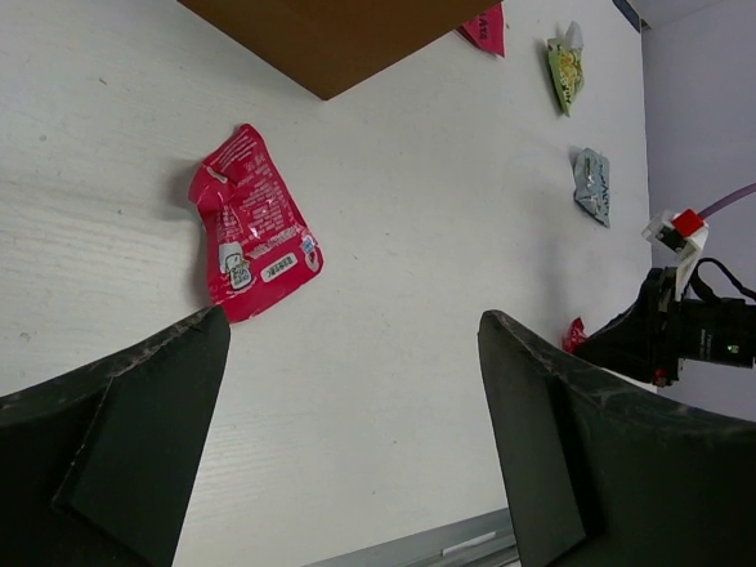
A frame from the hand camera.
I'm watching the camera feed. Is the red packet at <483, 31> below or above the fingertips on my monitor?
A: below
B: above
B: above

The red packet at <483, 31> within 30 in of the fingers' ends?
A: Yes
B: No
A: Yes

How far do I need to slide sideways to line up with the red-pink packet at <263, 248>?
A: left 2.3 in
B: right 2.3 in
A: left 2.3 in

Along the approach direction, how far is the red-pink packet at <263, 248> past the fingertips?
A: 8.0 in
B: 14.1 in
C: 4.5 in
C: 4.5 in

